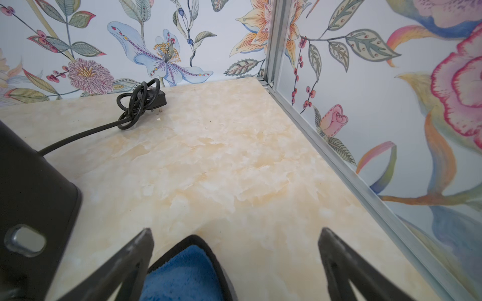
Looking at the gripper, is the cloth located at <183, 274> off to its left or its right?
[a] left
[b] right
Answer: [a] left
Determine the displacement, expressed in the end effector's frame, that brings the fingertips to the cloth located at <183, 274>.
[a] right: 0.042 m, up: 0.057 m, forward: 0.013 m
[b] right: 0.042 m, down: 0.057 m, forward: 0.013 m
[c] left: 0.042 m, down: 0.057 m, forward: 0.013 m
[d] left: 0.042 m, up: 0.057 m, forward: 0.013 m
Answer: [c] left: 0.042 m, down: 0.057 m, forward: 0.013 m
